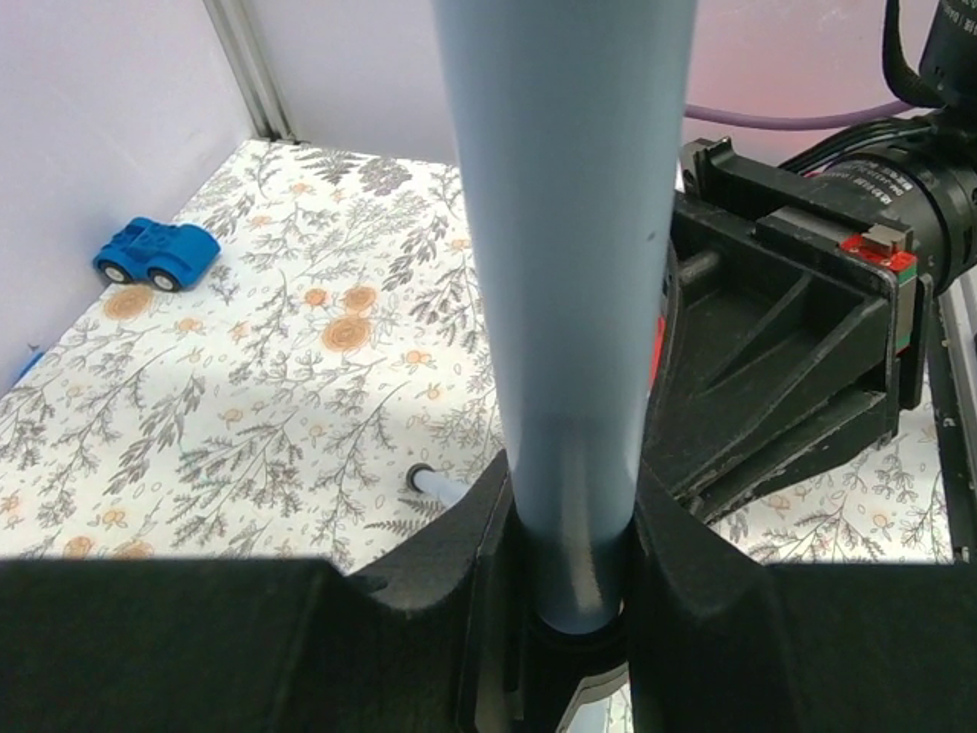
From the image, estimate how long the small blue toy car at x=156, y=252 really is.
9.2 centimetres
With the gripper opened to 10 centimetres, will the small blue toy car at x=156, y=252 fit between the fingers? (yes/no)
yes
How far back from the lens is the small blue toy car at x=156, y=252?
55.8 centimetres
